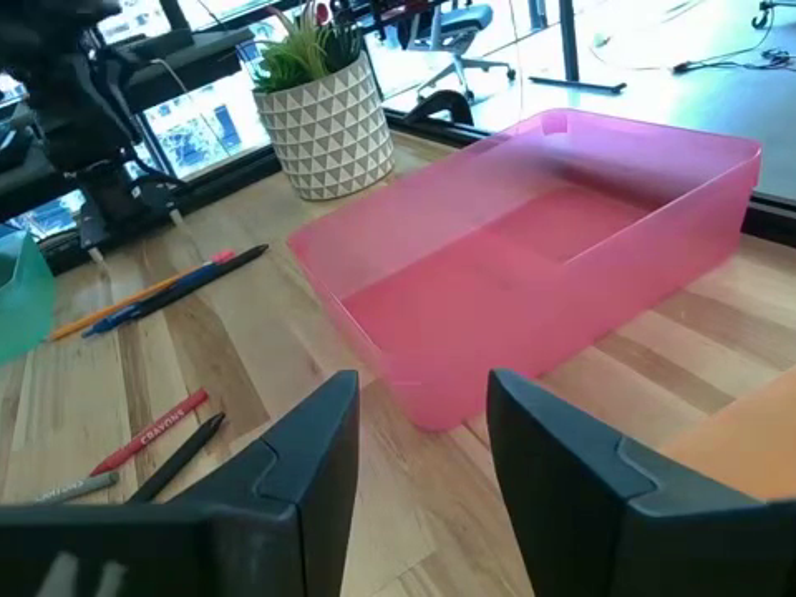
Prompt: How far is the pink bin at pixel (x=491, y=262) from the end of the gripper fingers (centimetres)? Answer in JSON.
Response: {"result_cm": 31.9}

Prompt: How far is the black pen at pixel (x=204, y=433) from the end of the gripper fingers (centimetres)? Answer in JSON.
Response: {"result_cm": 27.2}

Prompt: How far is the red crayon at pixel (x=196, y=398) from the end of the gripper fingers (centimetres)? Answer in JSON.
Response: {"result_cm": 30.8}

